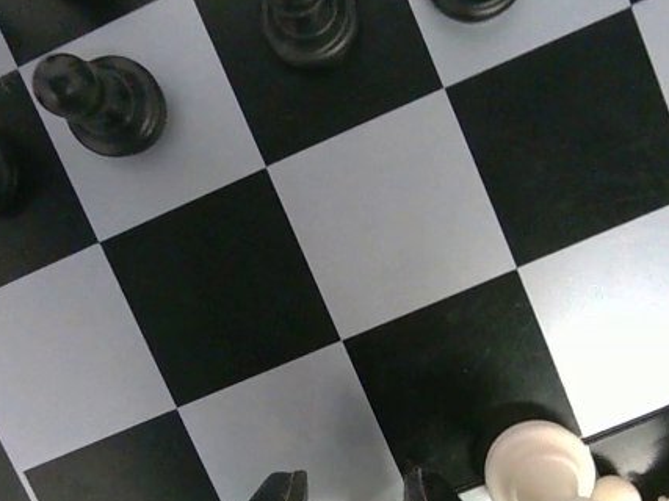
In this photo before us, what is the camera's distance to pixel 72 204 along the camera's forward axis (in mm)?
106

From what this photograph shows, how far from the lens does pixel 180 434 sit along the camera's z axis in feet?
0.35

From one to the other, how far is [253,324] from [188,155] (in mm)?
30

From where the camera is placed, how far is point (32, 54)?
10.5 cm

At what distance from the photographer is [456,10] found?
0.314 feet

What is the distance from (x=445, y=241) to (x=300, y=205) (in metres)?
0.03

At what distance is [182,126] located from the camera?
10.4 cm

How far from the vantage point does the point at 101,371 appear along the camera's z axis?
0.11 meters

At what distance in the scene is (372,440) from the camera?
10.4 cm

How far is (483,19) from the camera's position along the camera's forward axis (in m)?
0.10

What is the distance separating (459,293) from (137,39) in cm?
6.8

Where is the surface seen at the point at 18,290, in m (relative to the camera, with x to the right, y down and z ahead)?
(-0.055, 0.007, 0.108)

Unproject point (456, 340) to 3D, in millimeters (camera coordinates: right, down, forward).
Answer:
(21, 15, 102)

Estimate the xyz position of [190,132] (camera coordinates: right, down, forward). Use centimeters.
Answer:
(-2.4, -1.9, 10.4)

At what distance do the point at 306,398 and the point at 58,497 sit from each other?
0.05 m

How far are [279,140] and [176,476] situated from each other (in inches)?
2.43

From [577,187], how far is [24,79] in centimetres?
9.3

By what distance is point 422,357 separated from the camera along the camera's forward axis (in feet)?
0.34
